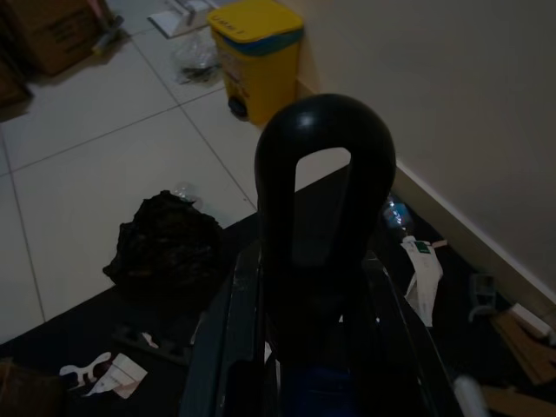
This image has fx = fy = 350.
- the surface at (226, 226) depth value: 82.3 centimetres
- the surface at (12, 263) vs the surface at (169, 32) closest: The surface at (12, 263)
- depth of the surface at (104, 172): 91.8 centimetres
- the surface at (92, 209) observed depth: 85.6 centimetres
